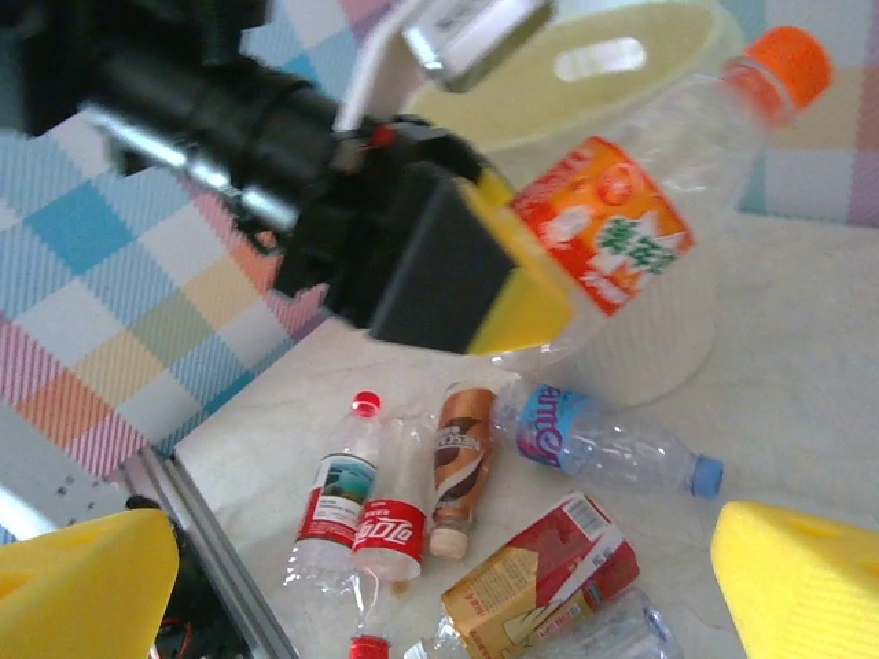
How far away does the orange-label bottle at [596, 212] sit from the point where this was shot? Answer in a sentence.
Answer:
In this image, the depth of the orange-label bottle at [596, 212] is roughly 185 mm.
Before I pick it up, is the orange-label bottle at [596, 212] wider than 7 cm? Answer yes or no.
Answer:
No.
